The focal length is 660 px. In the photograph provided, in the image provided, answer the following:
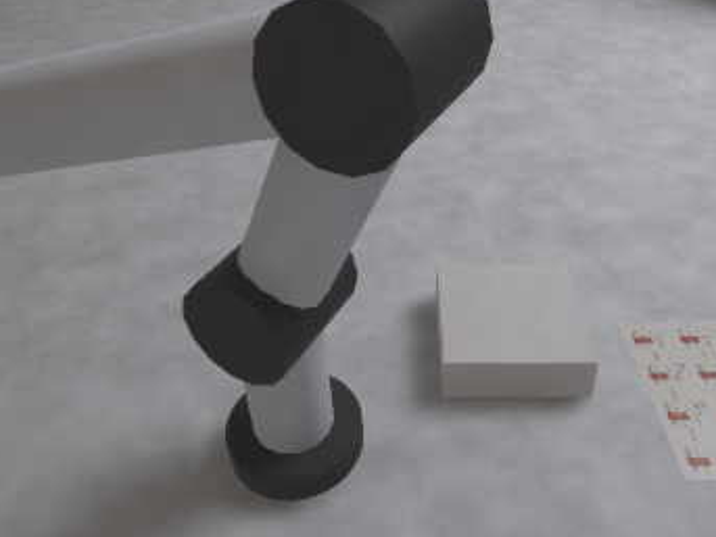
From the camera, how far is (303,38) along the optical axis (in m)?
0.34

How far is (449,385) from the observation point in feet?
2.35

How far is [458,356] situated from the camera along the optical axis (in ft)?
2.30

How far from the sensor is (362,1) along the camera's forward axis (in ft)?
1.04

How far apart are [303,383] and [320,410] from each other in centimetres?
5.0

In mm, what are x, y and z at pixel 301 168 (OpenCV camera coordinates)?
(-35, -63, 414)

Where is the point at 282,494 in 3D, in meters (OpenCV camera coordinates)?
(-0.069, 0.205, 0.633)

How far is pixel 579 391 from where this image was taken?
0.71m

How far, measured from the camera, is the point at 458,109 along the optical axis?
4.186 ft

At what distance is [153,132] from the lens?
414 mm

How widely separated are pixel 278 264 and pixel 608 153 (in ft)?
2.69

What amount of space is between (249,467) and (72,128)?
352 mm

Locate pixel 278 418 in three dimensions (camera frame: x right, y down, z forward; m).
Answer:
(-0.071, 0.133, 0.611)

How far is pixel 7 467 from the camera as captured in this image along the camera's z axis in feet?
2.27

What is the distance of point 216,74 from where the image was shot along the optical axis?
379mm
